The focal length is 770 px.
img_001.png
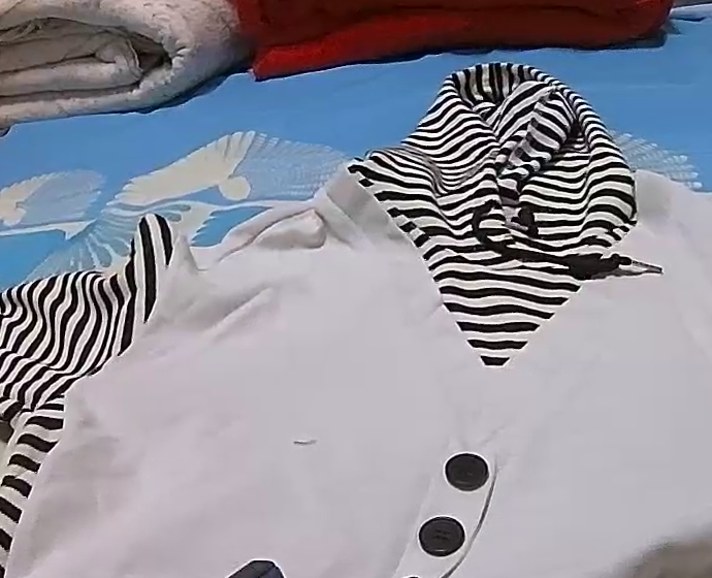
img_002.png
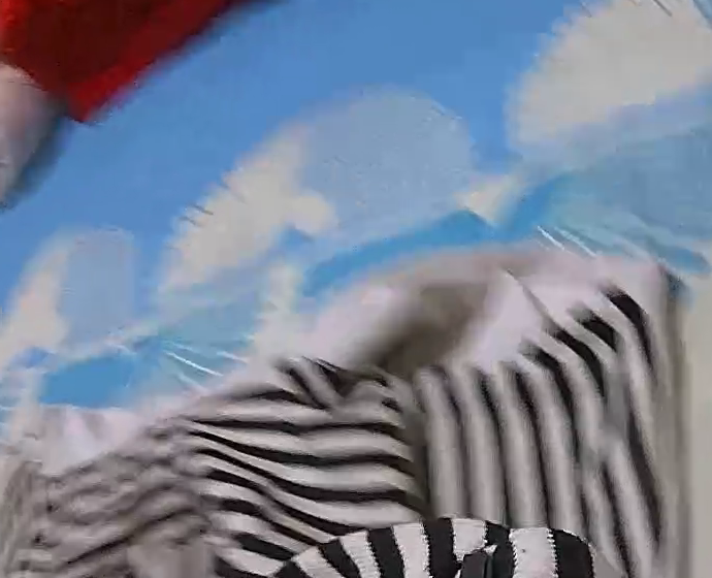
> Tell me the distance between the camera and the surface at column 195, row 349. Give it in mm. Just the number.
516
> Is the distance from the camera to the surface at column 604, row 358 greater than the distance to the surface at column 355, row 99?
nope
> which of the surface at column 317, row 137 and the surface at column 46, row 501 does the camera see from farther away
surface at column 317, row 137
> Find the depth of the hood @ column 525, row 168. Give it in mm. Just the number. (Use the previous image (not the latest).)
587
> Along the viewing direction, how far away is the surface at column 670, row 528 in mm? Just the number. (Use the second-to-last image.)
247
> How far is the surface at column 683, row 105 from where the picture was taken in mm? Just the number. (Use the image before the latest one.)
723
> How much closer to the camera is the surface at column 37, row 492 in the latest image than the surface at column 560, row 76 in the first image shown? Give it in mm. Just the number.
368
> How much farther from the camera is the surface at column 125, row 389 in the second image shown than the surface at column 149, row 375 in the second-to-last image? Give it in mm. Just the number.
75
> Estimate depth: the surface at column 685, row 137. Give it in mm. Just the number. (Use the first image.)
656
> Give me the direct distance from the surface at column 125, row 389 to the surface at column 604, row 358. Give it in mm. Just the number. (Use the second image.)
365
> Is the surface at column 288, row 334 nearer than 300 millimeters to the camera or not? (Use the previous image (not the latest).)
nope
